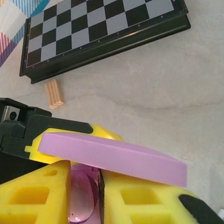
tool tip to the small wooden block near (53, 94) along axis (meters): 0.34
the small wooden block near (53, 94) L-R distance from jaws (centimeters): 6 left
